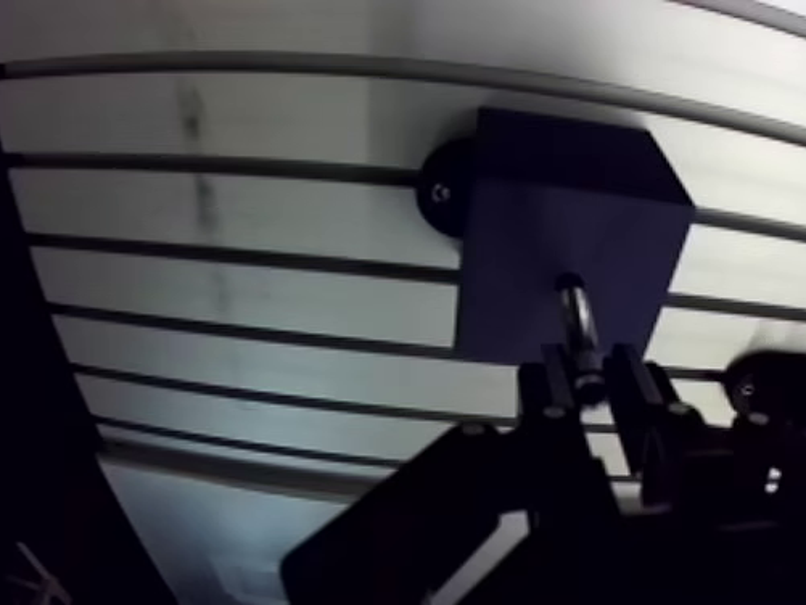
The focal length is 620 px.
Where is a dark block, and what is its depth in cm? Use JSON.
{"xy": [578, 206], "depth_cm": 19.7}
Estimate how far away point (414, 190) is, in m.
0.27
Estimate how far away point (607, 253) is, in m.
0.21
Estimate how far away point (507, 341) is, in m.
0.23
